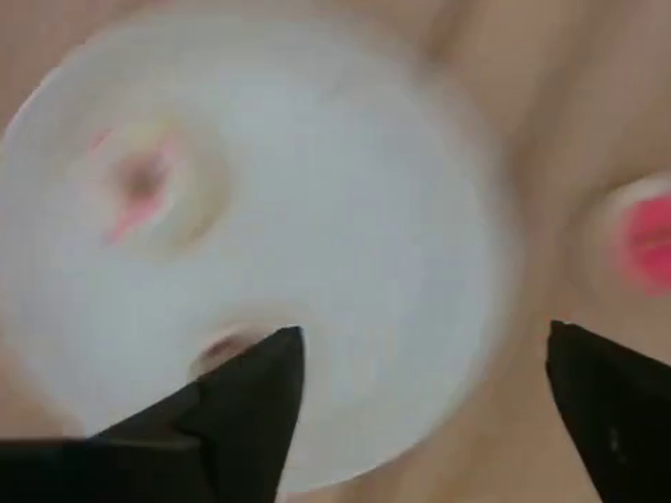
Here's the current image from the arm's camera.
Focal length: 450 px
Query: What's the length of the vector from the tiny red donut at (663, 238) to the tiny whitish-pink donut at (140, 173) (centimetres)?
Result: The 3D distance between the tiny red donut at (663, 238) and the tiny whitish-pink donut at (140, 173) comes to 21.7 centimetres.
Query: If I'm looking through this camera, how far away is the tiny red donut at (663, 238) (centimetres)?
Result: The tiny red donut at (663, 238) sits 18.3 centimetres from the camera.
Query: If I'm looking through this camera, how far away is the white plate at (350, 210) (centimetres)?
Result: Measured from the camera, the white plate at (350, 210) is 18.7 centimetres away.
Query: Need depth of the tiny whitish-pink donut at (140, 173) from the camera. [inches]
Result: Relative to the camera, the tiny whitish-pink donut at (140, 173) sits at a depth of 7.0 inches.
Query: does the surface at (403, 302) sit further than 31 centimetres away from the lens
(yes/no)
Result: no
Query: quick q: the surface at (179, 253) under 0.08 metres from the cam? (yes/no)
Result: no
